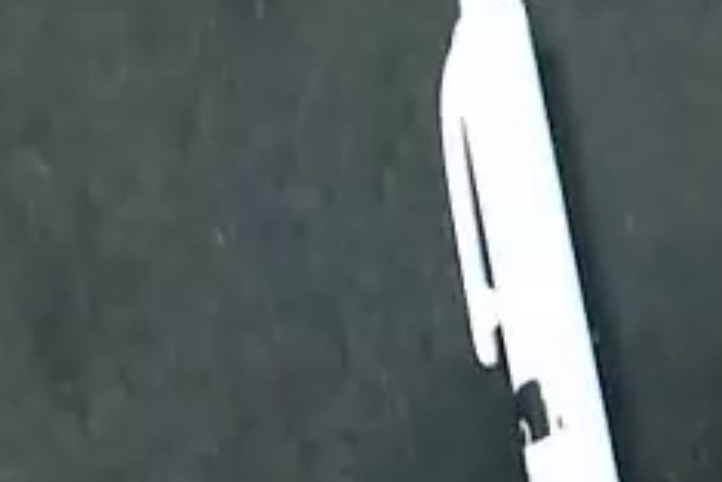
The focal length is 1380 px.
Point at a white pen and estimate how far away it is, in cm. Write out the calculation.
Pixel: (514, 256)
Edge pixels: (464, 288), (576, 266)
Span in the image = √((576 − 464)² + (288 − 266)²) = 114 px
Real span ≈ 1.5 cm
Depth = focal length × real span ÷ span in the image = 1380 × 1.5 ÷ 114 = 18.2 cm
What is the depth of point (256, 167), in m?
0.194
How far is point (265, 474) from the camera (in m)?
0.182
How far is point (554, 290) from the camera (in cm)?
18.3
